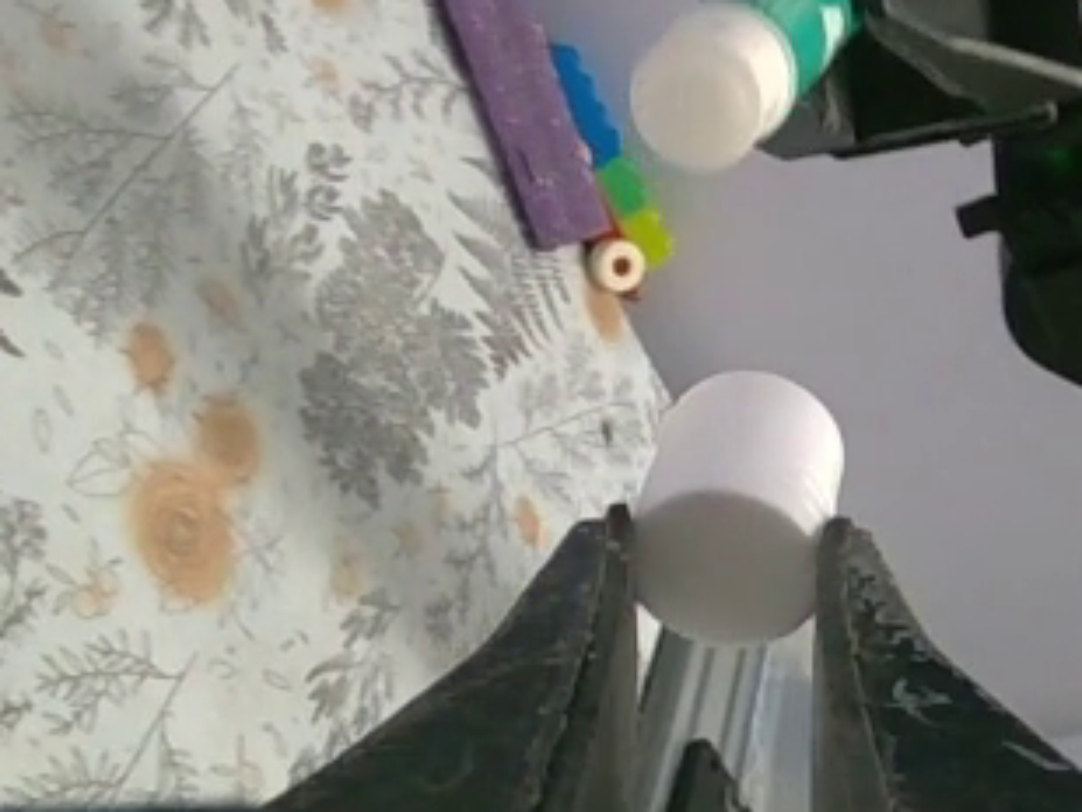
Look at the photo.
**Question:** How distant is the small white cap @ (740, 505) from the green-and-white glue stick @ (751, 57)? Roughly is fine. Don't use digits.
**Answer:** three inches

**Question:** Is the small white cap's width bigger than 1.7 inches? (Y/N)
**Answer:** N

**Question:** closest to cam between the small white cap and the green-and-white glue stick?
**Answer:** the small white cap

